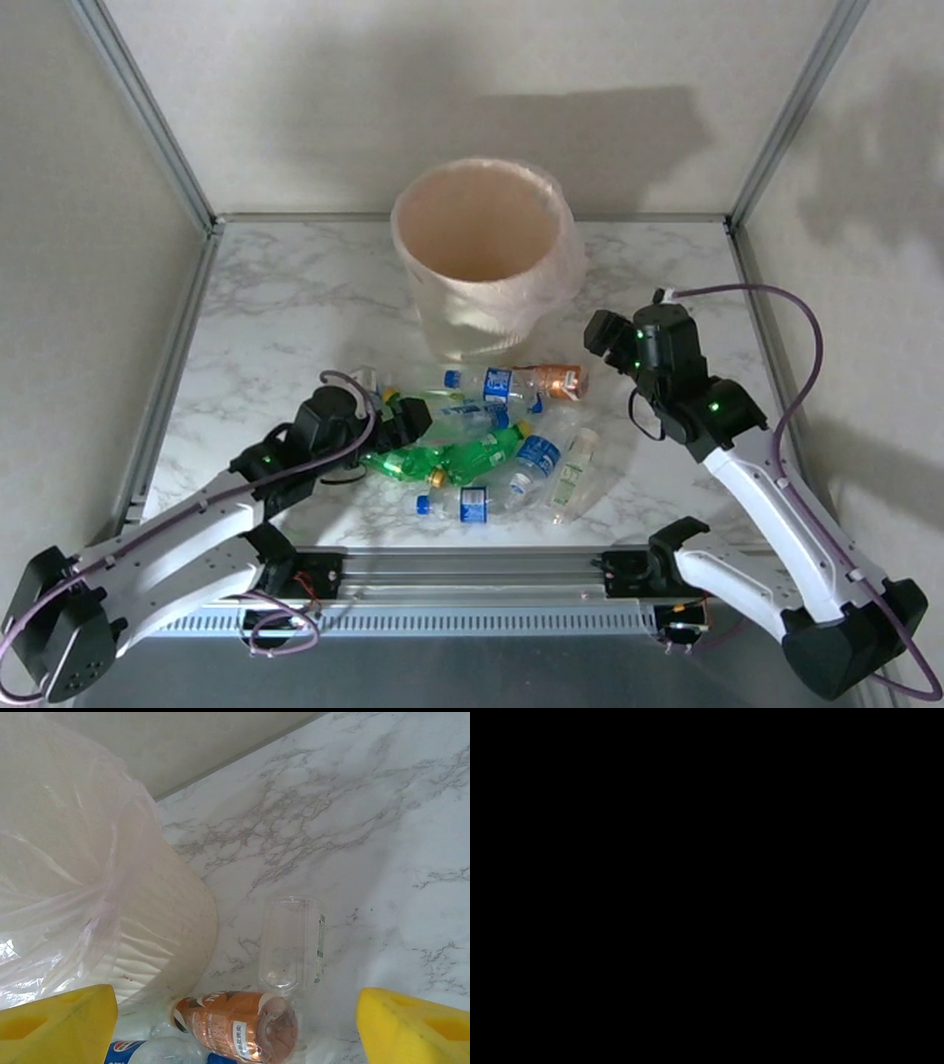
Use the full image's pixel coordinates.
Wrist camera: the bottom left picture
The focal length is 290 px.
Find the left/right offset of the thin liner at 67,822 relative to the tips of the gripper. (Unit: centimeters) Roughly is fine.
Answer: left 9 cm
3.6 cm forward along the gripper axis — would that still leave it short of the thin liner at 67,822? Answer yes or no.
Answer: yes
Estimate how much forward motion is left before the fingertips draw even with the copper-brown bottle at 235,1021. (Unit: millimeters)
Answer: about 96 mm
